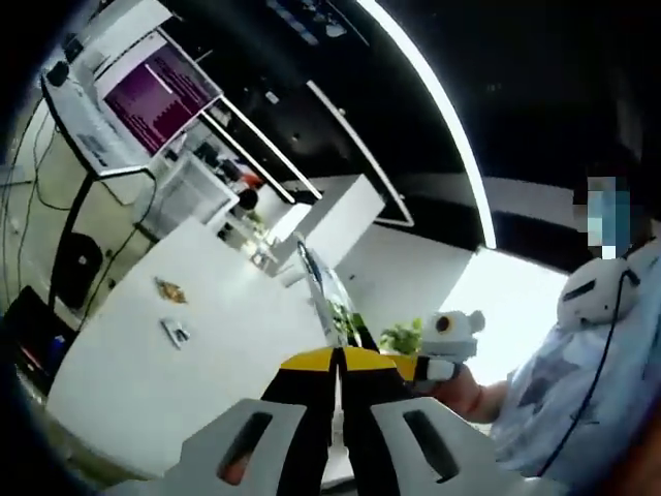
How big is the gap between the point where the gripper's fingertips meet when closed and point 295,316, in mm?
860

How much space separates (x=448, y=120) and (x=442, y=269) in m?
2.204

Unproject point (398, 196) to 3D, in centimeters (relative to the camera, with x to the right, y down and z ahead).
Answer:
(99.9, -80.6, 330.9)

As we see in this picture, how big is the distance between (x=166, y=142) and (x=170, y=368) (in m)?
0.449

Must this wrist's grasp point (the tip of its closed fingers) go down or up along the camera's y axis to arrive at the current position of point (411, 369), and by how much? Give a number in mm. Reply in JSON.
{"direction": "down", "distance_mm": 61}

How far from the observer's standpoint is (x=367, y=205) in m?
3.517

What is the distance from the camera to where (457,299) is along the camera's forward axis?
2.519 metres

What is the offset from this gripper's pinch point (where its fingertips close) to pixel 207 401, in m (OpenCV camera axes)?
(-0.153, 0.136, 0.059)

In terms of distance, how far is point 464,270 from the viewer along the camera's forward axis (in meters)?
2.750

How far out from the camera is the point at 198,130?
13.751ft

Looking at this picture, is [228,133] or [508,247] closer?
[508,247]

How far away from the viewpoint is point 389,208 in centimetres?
391.2

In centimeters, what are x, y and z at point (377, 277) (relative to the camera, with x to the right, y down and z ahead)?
(71.5, 49.6, 362.3)

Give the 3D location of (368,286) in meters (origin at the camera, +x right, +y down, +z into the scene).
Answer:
(0.555, 0.648, 3.600)

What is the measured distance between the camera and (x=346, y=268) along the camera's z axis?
13.784 feet

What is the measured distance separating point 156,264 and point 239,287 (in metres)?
0.351

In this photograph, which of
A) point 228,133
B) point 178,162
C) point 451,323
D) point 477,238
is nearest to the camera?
point 451,323

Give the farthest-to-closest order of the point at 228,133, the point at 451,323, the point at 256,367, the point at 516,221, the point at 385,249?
the point at 228,133
the point at 385,249
the point at 516,221
the point at 256,367
the point at 451,323

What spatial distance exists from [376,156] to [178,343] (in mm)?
3305

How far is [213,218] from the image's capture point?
3.808 ft

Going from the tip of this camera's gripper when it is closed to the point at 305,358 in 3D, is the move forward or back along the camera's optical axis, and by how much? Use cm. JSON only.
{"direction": "back", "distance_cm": 3.4}

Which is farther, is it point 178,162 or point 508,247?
point 508,247

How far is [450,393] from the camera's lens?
8.13 inches

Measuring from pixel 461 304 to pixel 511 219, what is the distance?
127.3cm

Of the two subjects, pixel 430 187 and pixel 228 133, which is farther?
pixel 228 133

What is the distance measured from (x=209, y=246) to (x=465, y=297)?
9.354 ft

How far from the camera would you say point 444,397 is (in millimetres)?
209
